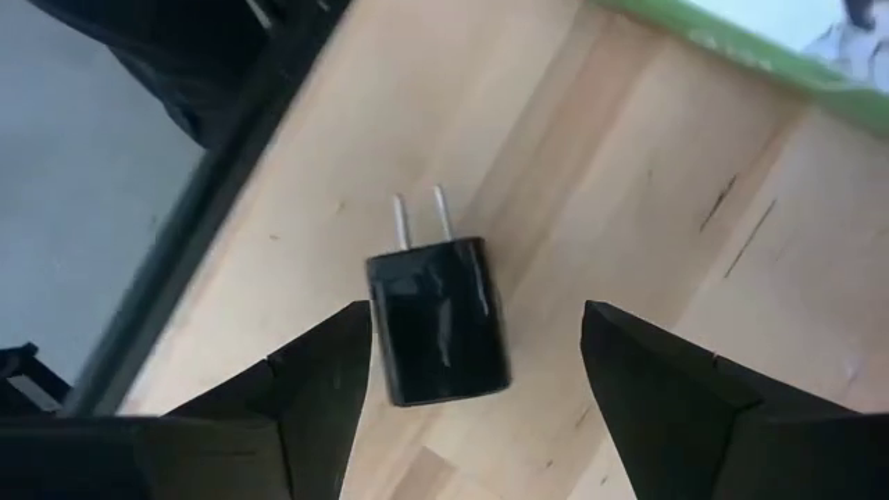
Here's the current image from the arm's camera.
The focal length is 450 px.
* **distance from fingertips to the black plug seen at (x=438, y=320):** 1.2 centimetres
